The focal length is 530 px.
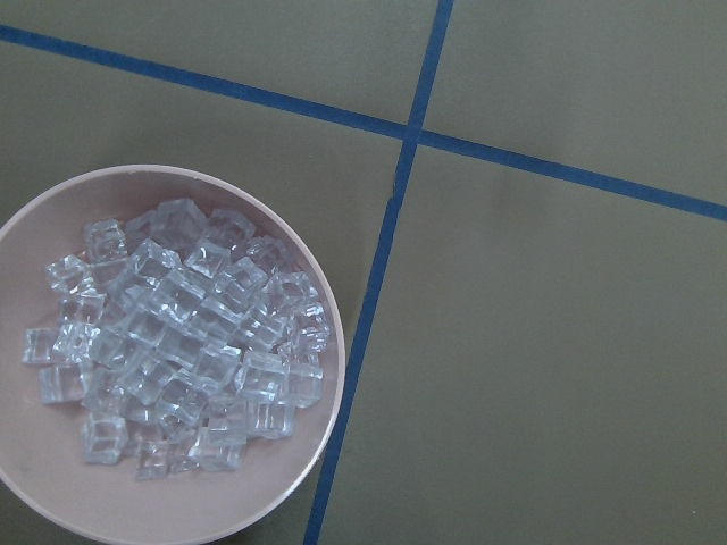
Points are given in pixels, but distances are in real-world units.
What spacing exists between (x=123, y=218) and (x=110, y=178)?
0.169 ft

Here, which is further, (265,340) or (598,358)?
(598,358)

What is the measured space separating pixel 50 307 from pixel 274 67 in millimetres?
210

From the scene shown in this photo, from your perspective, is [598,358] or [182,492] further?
[598,358]

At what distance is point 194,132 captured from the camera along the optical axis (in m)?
0.359

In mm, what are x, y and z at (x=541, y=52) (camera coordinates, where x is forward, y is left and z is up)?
(357, -120, 148)

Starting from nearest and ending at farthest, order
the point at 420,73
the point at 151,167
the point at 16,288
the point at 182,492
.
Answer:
1. the point at 151,167
2. the point at 16,288
3. the point at 182,492
4. the point at 420,73

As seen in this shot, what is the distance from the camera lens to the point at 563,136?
361mm

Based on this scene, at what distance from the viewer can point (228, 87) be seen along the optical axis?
35.7cm

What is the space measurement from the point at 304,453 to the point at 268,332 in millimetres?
73

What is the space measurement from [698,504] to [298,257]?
34.2 centimetres

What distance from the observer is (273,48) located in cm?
35.5

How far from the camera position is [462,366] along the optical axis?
0.371m

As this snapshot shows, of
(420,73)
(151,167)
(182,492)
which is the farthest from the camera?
(420,73)

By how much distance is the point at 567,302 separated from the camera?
369mm

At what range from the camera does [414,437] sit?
1.228 ft

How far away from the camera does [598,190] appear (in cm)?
36.4

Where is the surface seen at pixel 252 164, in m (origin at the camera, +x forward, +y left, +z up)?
(0.360, 0.077, 0.073)

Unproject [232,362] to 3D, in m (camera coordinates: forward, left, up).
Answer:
(0.314, 0.079, -0.055)

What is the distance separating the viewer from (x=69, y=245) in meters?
0.312

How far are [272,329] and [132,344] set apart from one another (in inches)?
3.28

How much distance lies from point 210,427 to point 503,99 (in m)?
0.288

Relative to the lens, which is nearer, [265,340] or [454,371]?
[265,340]
